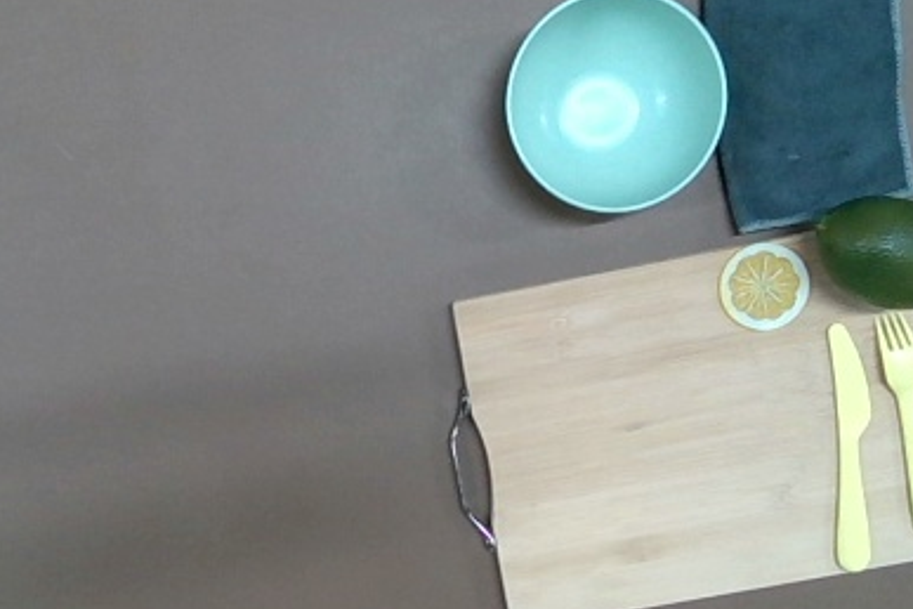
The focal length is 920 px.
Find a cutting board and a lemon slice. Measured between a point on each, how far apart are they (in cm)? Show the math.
Cutting board: at (659, 435), depth ≈ 62.1 cm
Lemon slice: at (765, 279), depth ≈ 60.2 cm
Gap in the image plane ≈ 12.3 cm
Depth gap = 62.1 - 60.2 = 1.9 cm
Straight-line distance = √(gap in the image plane² + depth gap²) = √(12.3² + 1.9²) = 12.4 cm
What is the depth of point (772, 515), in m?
0.626
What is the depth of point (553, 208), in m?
0.611
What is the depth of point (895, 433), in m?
0.616
